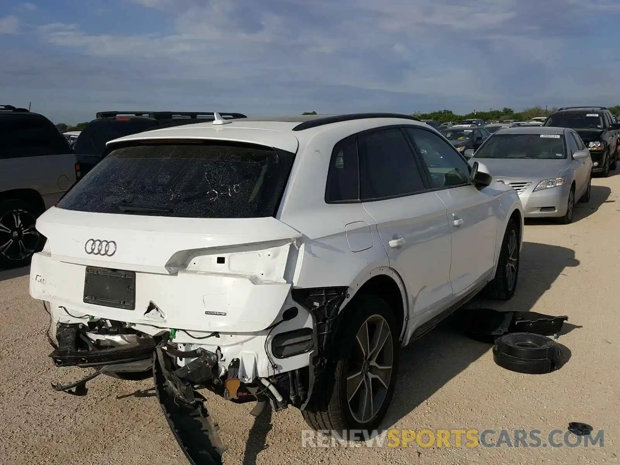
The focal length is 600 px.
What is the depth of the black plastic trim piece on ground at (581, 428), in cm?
361.3
